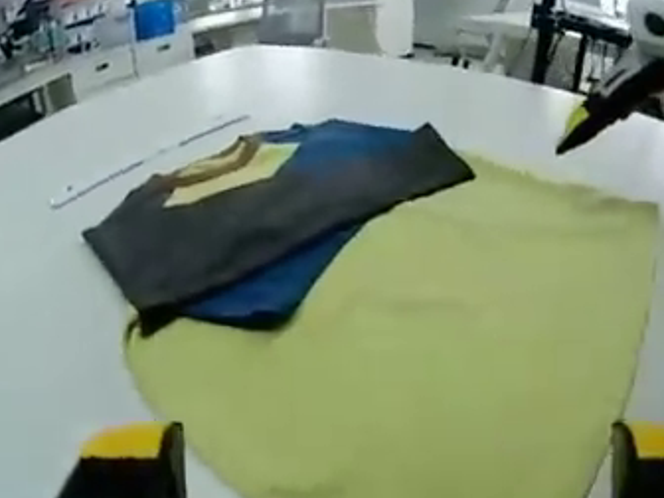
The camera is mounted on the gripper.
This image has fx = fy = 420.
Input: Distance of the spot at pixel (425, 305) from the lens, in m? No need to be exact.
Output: about 0.24 meters
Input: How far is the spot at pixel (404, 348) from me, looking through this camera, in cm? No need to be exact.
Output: about 22 centimeters
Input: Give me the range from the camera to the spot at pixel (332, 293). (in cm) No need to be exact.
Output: about 26 centimeters
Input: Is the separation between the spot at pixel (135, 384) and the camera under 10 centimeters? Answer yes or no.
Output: no
